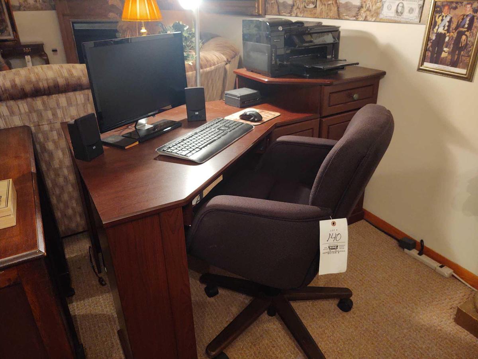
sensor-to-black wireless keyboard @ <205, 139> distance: 2.0 meters
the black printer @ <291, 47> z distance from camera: 2.5 meters
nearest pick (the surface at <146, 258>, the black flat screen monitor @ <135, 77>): the surface at <146, 258>
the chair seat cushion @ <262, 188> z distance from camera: 2.2 meters
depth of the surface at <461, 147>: 2.3 meters
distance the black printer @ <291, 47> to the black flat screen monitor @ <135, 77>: 0.9 meters
